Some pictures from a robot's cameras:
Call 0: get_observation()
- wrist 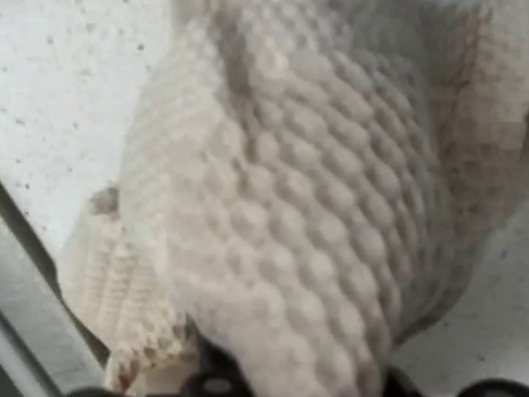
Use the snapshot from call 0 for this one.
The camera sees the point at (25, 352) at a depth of 12.0 inches.
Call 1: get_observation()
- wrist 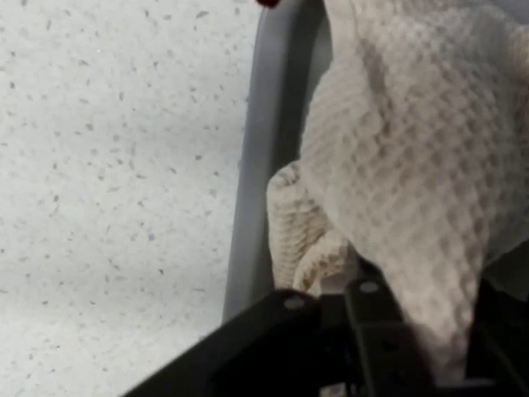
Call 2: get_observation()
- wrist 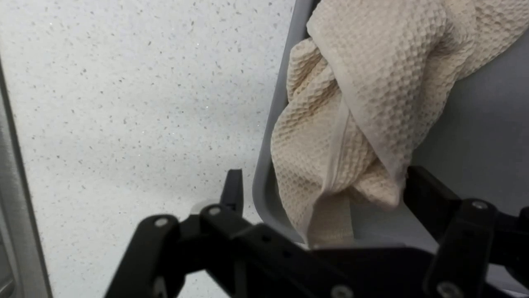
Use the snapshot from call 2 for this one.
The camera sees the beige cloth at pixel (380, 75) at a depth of 6.5 inches.
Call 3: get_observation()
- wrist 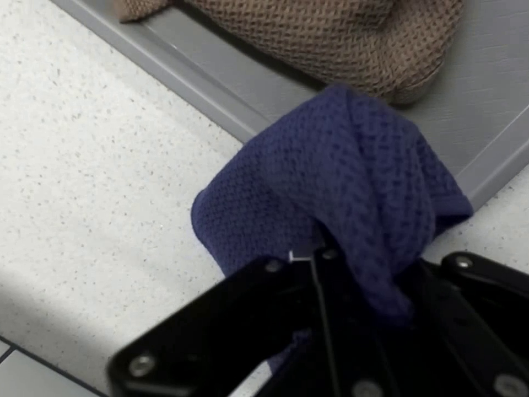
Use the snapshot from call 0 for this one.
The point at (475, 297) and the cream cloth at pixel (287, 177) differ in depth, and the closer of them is the cream cloth at pixel (287, 177).
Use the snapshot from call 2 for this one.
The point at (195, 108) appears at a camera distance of 10.4 inches.
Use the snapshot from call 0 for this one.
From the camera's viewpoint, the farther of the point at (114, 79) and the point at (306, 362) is the point at (114, 79).
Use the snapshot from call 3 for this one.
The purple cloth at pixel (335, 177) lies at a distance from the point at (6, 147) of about 11.8 inches.
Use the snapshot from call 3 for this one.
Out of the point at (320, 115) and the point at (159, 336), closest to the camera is the point at (159, 336).
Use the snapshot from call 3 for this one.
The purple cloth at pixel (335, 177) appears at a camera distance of 4.9 inches.
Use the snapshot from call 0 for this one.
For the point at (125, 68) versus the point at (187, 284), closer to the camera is the point at (187, 284).
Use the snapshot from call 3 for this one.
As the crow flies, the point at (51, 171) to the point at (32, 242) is 2.9 inches.
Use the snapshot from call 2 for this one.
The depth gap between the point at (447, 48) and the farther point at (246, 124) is 3.1 inches.
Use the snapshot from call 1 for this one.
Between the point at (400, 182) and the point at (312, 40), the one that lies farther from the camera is the point at (312, 40).
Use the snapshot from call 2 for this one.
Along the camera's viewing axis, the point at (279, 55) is 9.5 inches out.
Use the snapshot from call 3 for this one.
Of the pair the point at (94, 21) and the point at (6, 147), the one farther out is the point at (6, 147).
